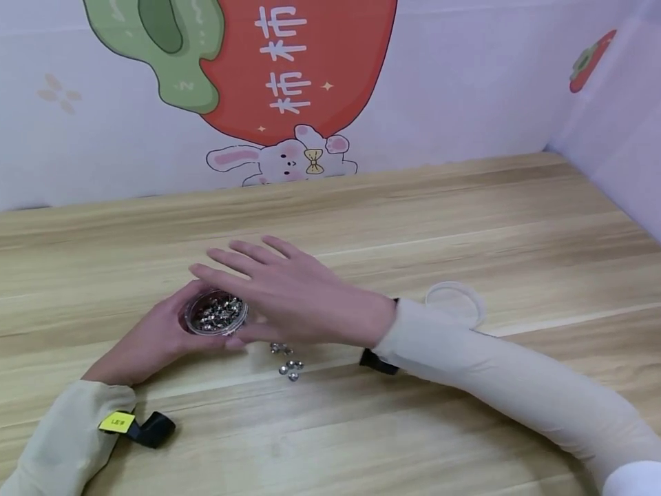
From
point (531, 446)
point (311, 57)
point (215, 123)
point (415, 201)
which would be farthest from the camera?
point (415, 201)

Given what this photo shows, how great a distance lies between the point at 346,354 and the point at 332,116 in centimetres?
37.0

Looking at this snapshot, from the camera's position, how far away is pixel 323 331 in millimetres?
264

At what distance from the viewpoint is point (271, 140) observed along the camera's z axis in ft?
1.641

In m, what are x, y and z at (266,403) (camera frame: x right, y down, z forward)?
(-0.065, 0.178, 0.335)

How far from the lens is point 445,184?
0.551 m

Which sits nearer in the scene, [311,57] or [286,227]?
[311,57]

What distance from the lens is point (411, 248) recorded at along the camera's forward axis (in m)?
0.457

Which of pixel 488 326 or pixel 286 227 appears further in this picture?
pixel 286 227

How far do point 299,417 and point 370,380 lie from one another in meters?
0.082

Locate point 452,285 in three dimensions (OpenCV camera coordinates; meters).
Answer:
(0.158, 0.054, 0.417)

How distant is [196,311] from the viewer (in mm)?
400

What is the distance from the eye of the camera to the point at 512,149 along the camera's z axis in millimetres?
601

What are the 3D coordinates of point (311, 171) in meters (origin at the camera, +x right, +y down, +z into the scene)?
(-0.032, -0.147, 0.560)

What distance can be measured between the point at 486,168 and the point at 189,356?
56.5 centimetres

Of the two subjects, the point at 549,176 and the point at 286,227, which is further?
the point at 549,176

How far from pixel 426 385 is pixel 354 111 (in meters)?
0.416

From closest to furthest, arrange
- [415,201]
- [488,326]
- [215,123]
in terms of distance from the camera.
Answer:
[488,326] < [215,123] < [415,201]

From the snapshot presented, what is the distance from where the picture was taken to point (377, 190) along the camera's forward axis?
21.60 inches

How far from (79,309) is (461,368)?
1.431 ft

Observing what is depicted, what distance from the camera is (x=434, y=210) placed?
0.511 m

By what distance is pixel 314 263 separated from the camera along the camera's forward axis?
30.3cm

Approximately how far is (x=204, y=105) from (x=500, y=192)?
0.473m
